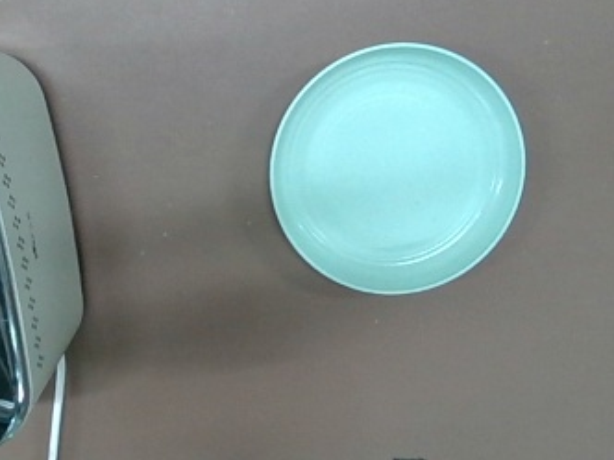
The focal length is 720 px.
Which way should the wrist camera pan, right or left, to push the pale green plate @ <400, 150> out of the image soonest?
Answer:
Left
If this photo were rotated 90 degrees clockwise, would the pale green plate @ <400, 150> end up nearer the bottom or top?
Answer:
Bottom
